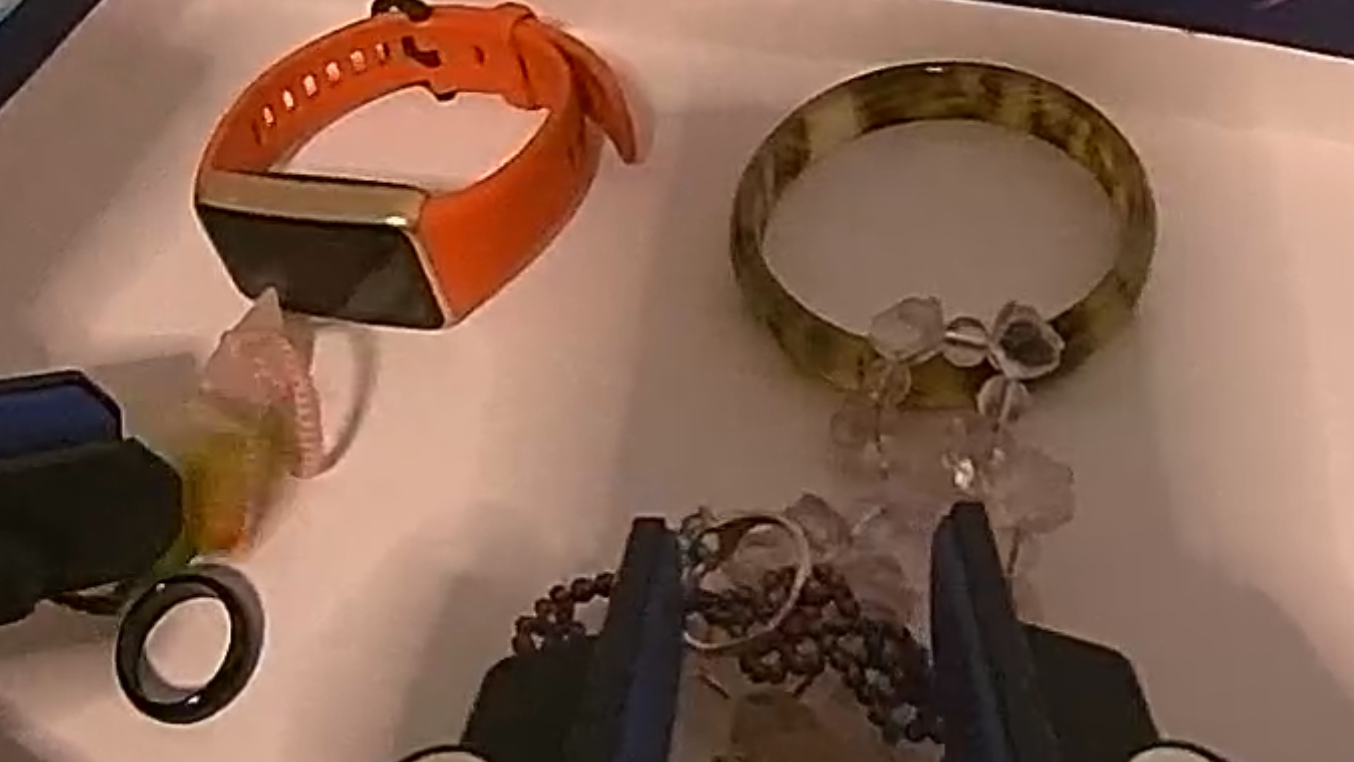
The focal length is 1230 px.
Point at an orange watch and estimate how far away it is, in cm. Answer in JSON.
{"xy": [374, 251], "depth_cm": 16.8}
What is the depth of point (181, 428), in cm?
16.3
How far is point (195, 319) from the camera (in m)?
0.19
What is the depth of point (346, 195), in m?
0.17
